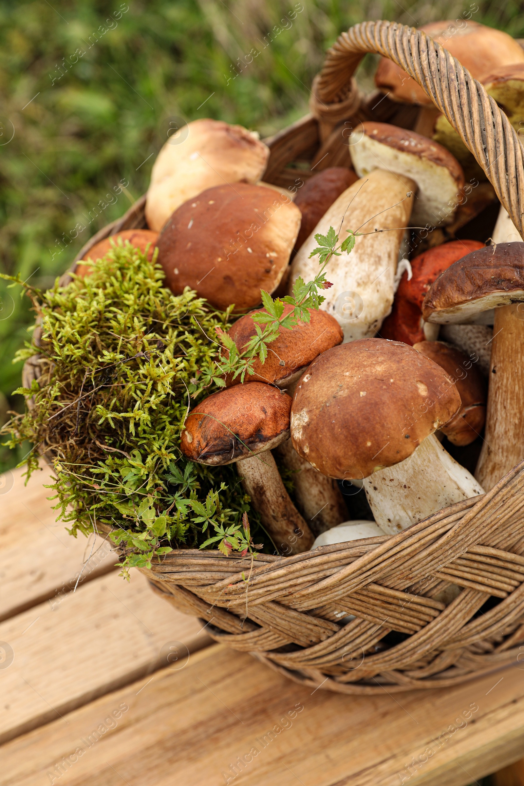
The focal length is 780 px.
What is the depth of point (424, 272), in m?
0.415
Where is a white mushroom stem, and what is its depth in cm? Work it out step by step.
Location: (367, 255)
Edge pixels: (345, 340), (383, 171)
Apparent size = √((383 - 345)² + (340 - 171)²) = 173 px
Actual size ≈ 9.5 cm
Depth = focal length × actual size / apparent size = 780 × 9.5 / 173 = 42.8 cm
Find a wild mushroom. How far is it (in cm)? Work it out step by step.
Location: (286, 378)
Edge pixels: (284, 307), (319, 533)
Apparent size = √((319 - 284)² + (533 - 307)²) = 229 px
Actual size ≈ 10.8 cm
Depth = focal length × actual size / apparent size = 780 × 10.8 / 229 = 36.8 cm
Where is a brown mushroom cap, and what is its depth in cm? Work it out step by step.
Location: (367, 406)
Edge pixels: (292, 438), (448, 376)
Apparent size = √((448 - 292)² + (438 - 376)²) = 168 px
Actual size ≈ 7.0 cm
Depth = focal length × actual size / apparent size = 780 × 7.0 / 168 = 32.5 cm
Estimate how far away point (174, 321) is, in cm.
40.7
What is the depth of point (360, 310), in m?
0.413
